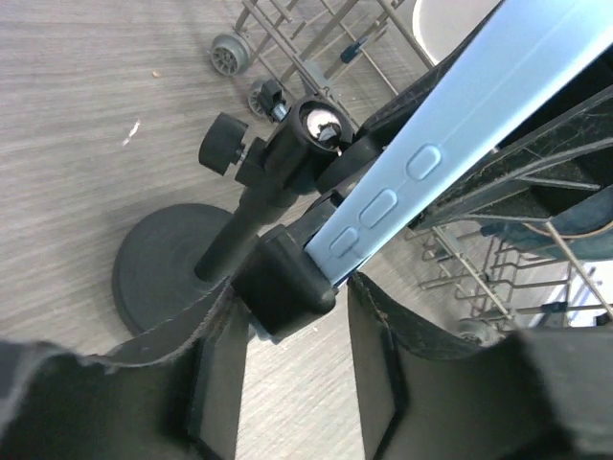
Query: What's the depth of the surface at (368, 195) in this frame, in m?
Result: 0.082 metres
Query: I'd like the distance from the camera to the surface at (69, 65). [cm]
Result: 26.2 centimetres
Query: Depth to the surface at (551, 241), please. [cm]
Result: 38.7 centimetres
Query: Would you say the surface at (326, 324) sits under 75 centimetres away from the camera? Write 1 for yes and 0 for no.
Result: 1
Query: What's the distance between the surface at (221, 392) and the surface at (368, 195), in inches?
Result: 2.1 inches
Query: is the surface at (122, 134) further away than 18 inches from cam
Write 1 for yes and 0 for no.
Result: 0
